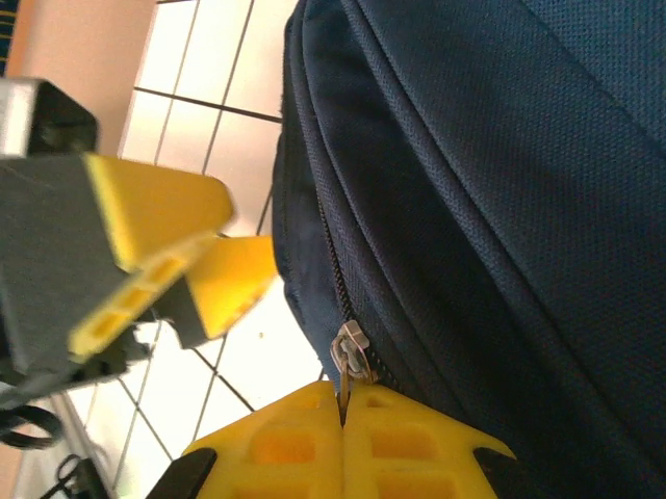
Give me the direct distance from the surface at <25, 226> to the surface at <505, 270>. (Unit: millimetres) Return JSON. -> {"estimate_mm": 116}
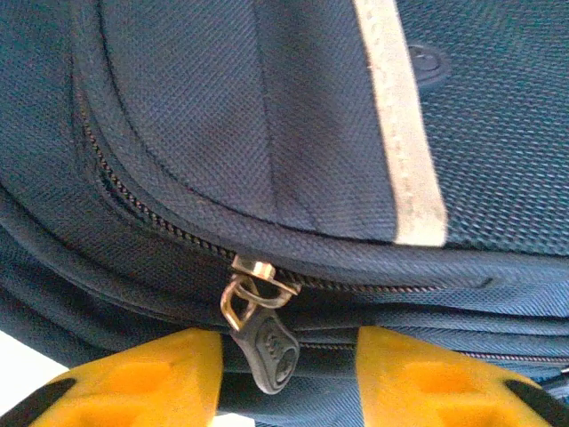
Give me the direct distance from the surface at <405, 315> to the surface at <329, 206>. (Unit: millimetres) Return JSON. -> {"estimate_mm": 50}
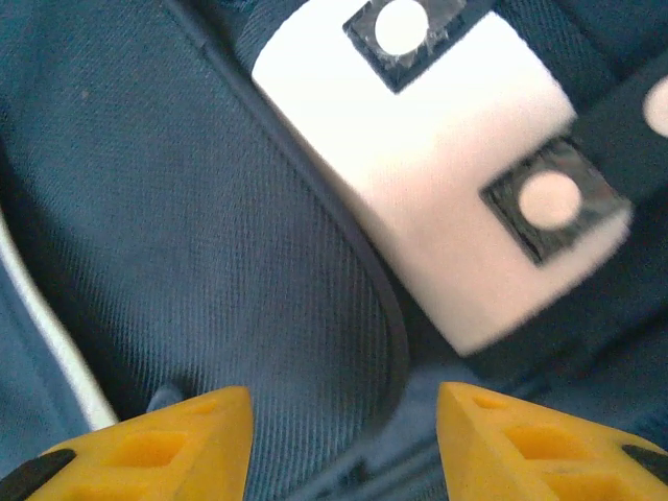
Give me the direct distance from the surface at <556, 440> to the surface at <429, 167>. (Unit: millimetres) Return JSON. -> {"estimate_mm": 71}
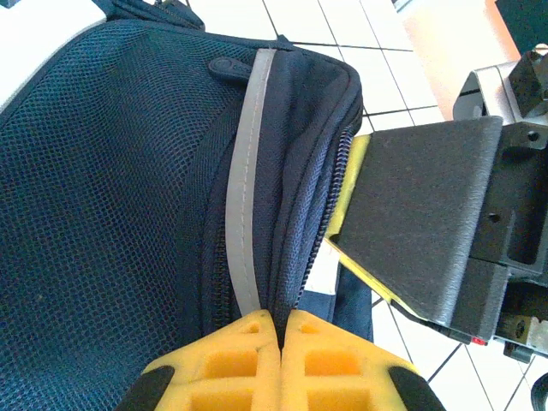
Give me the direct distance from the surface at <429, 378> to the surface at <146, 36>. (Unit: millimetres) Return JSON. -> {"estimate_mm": 398}
